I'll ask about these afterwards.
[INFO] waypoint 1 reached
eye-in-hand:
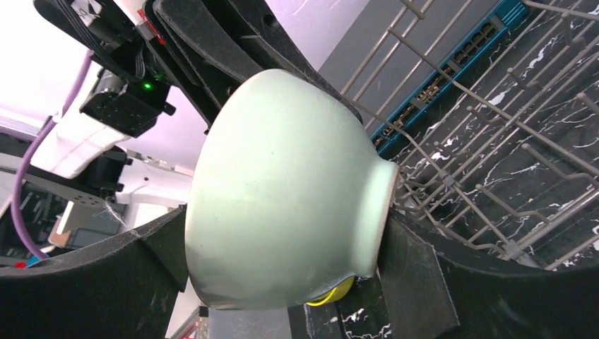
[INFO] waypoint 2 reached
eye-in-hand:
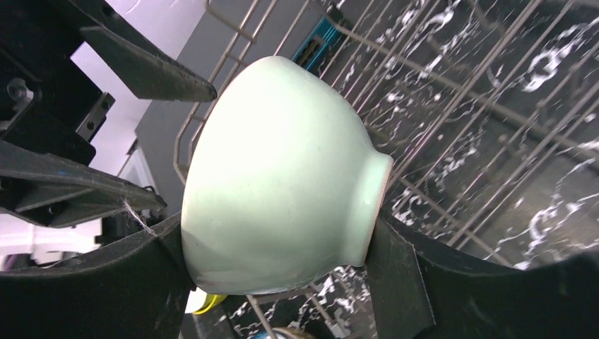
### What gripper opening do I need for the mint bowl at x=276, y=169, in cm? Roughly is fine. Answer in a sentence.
My estimate is 7 cm.

